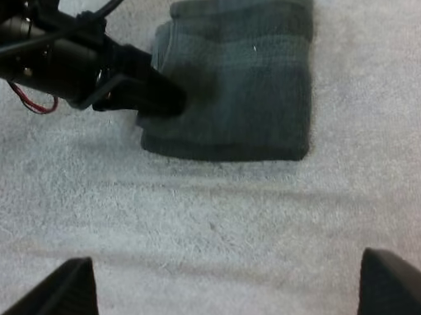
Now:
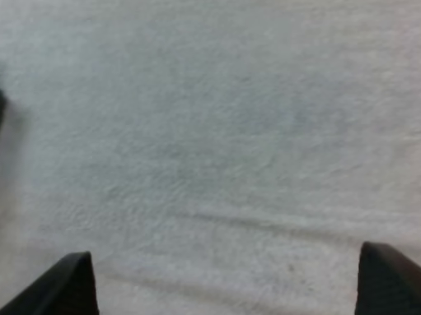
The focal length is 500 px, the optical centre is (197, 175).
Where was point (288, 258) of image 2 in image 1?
[209, 217]
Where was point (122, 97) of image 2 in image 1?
hidden
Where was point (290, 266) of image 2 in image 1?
[211, 224]
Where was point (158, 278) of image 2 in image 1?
[81, 249]
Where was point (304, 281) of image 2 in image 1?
[225, 238]
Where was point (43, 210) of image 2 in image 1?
out of view
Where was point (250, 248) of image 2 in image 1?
[172, 211]
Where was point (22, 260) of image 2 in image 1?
out of view
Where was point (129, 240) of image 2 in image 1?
[50, 213]
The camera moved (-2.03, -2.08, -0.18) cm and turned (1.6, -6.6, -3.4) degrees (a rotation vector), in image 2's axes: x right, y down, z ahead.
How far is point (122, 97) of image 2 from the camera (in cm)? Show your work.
Match in image 1: hidden, so can't triangulate
Estimated depth ~ 56.7 cm
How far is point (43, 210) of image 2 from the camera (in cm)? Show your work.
Match in image 1: out of view, so can't triangulate
Estimated depth ~ 55.9 cm
